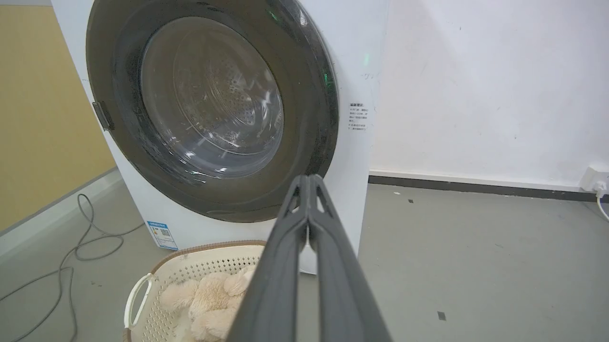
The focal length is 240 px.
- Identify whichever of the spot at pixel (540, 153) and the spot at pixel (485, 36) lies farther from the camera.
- the spot at pixel (540, 153)
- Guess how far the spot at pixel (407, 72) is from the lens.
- 78.2 centimeters
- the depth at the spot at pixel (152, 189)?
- 58.8 centimeters
